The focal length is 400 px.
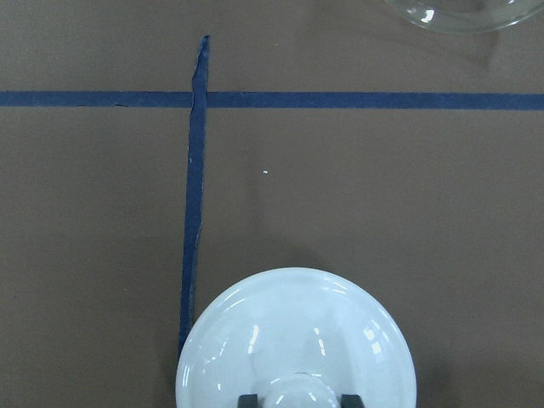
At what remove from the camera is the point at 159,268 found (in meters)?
0.219

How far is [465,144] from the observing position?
0.220 m

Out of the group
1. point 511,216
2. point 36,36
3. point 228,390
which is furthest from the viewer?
point 36,36

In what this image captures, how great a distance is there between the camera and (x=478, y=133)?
0.725ft

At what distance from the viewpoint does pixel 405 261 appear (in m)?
0.214

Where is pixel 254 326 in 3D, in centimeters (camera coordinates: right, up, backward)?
(-0.9, -5.9, -19.4)

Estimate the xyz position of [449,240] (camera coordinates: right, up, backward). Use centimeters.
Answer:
(9.6, -1.9, -21.4)

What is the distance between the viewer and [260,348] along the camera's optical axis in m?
0.193

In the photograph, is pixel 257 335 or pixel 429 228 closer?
pixel 257 335

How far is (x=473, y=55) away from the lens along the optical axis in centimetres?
22.7

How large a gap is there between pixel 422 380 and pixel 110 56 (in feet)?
0.832

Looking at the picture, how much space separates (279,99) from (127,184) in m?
0.100

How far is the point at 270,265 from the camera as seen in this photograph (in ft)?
0.711

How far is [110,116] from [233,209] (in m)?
0.091

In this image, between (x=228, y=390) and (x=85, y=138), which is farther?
(x=85, y=138)

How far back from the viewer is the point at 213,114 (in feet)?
0.750

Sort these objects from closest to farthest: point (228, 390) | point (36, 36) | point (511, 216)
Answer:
point (228, 390)
point (511, 216)
point (36, 36)

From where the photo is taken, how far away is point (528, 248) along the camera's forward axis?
0.696 feet

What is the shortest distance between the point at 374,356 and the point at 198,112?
16.1 cm

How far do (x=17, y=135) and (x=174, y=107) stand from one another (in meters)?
0.096

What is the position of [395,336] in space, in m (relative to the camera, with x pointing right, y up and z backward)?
(0.060, -0.063, -0.193)

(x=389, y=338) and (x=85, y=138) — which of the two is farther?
(x=85, y=138)

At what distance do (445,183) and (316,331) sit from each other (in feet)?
0.353
